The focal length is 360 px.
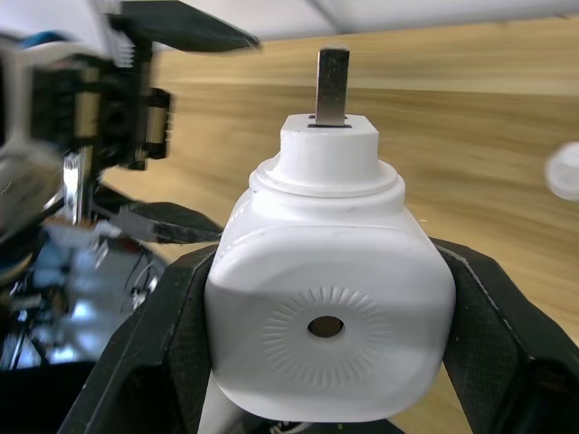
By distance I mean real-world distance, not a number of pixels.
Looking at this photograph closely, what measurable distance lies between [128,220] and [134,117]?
50mm

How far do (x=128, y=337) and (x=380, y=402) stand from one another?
0.06m

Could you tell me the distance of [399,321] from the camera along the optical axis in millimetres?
75

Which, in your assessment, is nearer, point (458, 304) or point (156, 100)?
point (458, 304)

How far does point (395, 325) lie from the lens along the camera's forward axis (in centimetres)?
7.5

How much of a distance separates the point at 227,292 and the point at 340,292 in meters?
0.02

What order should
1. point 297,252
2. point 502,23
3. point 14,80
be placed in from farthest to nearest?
point 502,23 → point 14,80 → point 297,252

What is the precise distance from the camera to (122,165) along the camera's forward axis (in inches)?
6.95

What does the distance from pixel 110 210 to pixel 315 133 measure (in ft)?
0.48

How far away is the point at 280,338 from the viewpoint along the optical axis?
0.08 meters

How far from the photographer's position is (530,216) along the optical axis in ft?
0.69

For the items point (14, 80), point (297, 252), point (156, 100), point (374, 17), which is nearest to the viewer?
point (297, 252)

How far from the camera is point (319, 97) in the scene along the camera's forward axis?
0.08 meters

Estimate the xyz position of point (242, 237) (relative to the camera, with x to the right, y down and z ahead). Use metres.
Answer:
(-0.010, 0.005, 0.074)

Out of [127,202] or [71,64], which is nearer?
[71,64]

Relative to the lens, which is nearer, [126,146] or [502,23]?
[126,146]

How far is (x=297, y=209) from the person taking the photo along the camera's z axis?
0.240ft

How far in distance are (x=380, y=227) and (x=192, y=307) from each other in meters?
0.04

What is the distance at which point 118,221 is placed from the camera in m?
0.18

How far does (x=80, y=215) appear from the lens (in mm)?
178

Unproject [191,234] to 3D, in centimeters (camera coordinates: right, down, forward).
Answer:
(-4.5, 0.9, 15.6)

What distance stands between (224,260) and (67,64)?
133 millimetres

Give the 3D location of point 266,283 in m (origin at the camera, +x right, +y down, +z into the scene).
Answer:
(-0.005, 0.014, 0.071)
